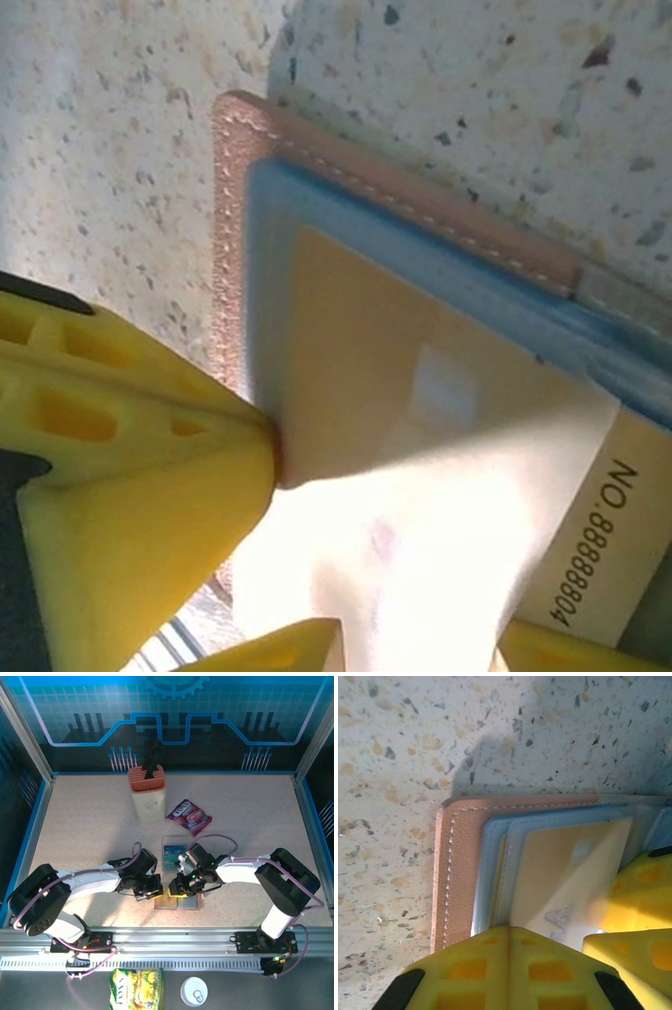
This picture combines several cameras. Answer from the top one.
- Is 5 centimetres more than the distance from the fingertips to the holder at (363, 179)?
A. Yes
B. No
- B
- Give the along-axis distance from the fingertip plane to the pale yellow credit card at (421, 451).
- 1.0 centimetres
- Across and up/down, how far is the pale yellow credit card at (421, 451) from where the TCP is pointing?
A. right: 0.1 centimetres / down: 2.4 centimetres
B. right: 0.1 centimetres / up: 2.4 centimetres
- B
